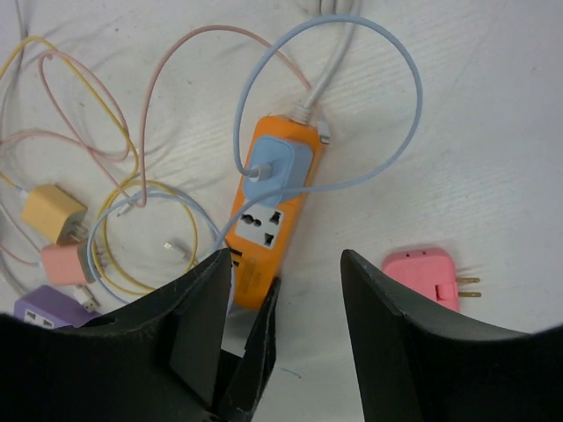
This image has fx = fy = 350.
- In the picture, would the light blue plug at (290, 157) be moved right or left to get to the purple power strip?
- left
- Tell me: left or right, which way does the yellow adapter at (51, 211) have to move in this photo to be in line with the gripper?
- right
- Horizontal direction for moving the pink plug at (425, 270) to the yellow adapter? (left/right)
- left
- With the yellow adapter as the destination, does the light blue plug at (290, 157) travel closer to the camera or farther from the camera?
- farther
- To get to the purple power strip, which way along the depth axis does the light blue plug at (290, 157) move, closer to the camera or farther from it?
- farther
